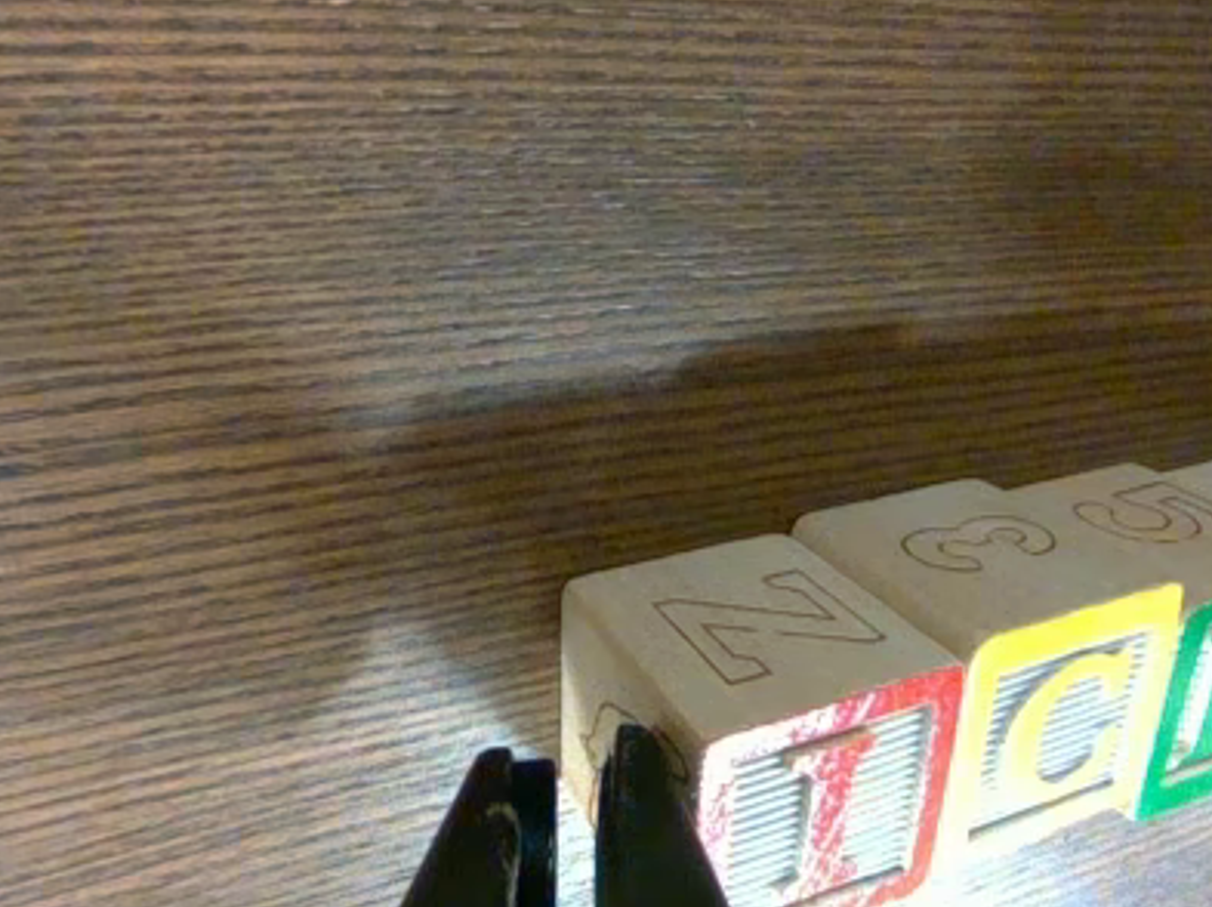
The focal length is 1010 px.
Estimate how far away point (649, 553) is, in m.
0.116
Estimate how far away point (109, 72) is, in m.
0.079
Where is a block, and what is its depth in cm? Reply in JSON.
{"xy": [732, 646], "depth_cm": 9.9}
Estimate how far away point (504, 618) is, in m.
0.111
